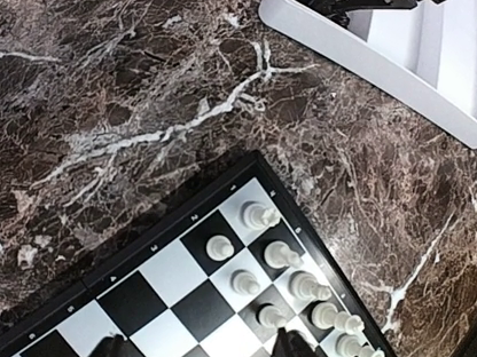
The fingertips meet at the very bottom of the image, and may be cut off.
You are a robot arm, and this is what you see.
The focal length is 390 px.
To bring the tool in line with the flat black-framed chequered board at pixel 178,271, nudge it left.
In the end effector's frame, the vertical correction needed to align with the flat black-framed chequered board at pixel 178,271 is 8.1 centimetres down.
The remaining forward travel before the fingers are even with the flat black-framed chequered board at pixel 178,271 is 12.1 centimetres.
